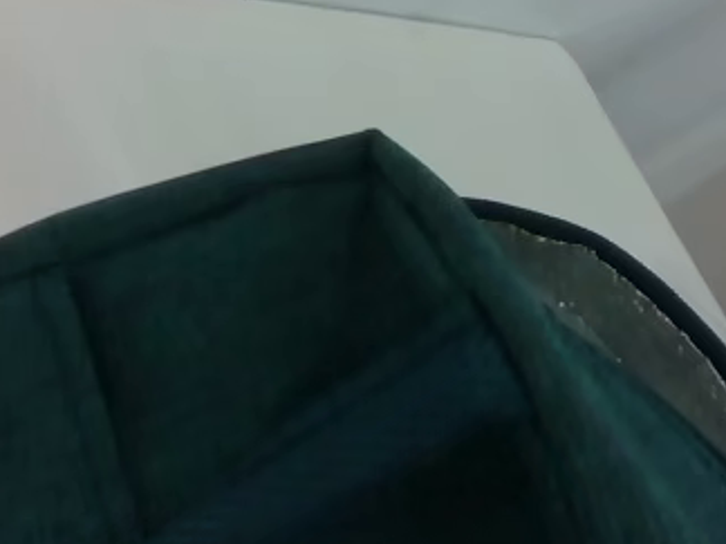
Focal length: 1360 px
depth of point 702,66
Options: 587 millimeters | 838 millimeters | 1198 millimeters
1198 millimeters
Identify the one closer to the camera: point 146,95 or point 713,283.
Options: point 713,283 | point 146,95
point 146,95
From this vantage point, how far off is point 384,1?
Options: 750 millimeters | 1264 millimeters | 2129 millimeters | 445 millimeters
750 millimeters
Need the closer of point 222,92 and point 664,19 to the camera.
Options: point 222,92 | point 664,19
point 222,92
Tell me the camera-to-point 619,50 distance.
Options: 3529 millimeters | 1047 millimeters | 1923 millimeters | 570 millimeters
1047 millimeters
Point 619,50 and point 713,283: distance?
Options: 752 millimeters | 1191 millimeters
752 millimeters
